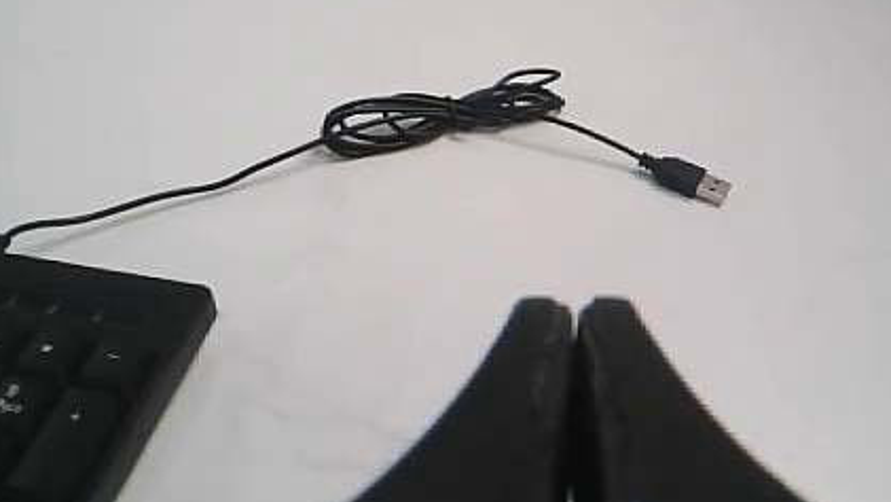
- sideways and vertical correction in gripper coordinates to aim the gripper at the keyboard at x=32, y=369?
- 0.144 m left, then 0.087 m down
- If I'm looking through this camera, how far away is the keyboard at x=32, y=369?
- 0.288 m
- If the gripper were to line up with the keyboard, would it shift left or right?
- left
